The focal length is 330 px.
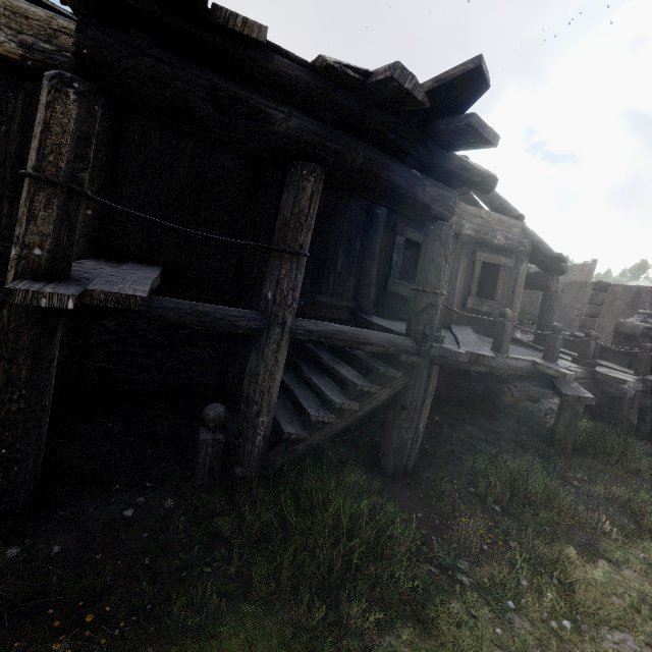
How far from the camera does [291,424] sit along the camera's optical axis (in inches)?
171

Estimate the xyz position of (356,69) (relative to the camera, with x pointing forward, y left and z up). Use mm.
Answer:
(3205, -295, 2519)

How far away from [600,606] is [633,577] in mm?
1088

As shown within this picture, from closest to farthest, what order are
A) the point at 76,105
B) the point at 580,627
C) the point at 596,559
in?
1. the point at 76,105
2. the point at 580,627
3. the point at 596,559

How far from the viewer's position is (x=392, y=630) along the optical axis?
8.95ft

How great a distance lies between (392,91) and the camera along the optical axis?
3176 mm

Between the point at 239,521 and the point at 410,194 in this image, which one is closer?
the point at 239,521

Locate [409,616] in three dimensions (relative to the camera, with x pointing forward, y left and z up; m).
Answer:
(2.95, -0.75, -2.63)

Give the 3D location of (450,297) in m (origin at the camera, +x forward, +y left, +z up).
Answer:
(7.98, -3.06, 0.69)

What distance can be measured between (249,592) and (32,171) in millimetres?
4088

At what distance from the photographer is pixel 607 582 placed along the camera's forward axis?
12.0 ft

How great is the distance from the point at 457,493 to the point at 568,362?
14.5ft

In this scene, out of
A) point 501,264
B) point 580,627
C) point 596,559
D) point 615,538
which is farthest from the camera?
point 501,264

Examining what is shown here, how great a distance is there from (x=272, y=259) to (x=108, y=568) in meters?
3.25

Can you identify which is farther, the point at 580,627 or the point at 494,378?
the point at 494,378

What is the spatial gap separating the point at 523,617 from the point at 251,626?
251 cm

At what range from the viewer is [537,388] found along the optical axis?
19.0 ft

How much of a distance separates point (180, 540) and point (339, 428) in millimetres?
2195

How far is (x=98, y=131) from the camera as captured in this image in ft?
14.9

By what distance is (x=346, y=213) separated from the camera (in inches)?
255

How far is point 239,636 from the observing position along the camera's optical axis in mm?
2502

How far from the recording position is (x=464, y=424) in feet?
24.9

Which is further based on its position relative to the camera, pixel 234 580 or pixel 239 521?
pixel 239 521
